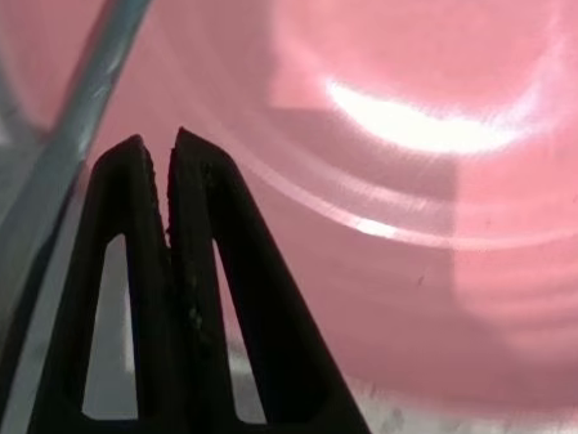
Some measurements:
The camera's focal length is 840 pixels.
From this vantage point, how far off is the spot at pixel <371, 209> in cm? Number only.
16.4
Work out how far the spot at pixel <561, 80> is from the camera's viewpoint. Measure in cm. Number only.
17.2
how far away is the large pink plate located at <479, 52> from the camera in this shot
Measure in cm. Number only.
16.9
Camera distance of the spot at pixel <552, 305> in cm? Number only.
16.5
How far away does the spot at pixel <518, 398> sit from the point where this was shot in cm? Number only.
15.5
